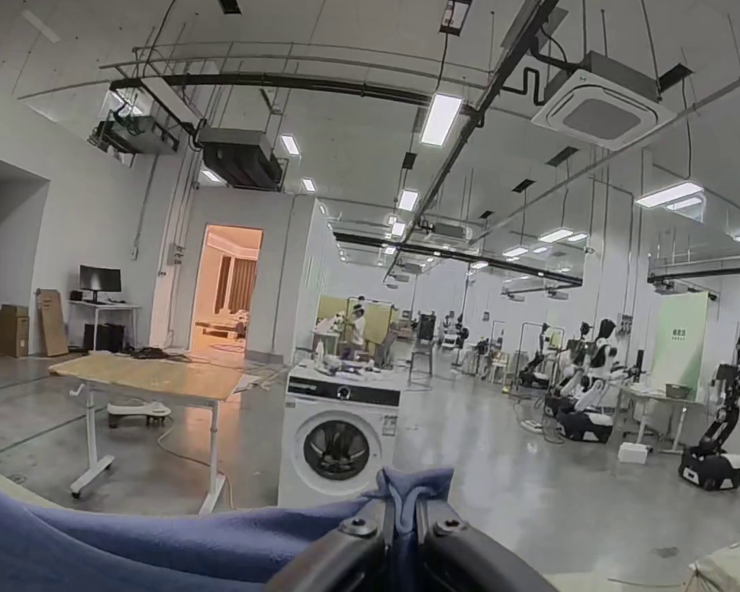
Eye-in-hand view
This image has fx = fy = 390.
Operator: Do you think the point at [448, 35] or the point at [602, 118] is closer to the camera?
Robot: the point at [602, 118]
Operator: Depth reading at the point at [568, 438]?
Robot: 4.17 metres
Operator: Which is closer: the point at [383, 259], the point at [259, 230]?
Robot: the point at [259, 230]
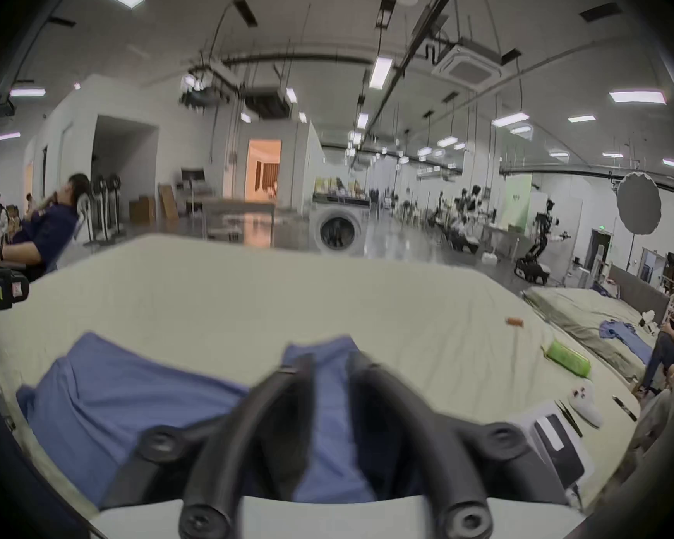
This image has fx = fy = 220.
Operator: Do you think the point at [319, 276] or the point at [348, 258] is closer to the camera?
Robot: the point at [319, 276]
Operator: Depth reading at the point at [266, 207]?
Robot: 1.94 metres
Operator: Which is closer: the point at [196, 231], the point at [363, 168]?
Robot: the point at [196, 231]
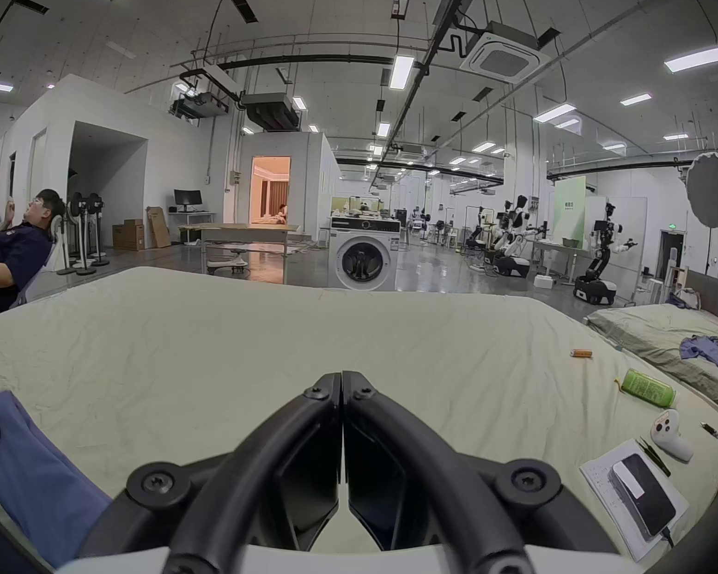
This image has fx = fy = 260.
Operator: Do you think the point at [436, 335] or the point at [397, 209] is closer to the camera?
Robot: the point at [436, 335]
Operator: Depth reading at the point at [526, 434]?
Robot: 0.33 metres
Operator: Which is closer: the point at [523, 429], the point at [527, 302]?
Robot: the point at [523, 429]
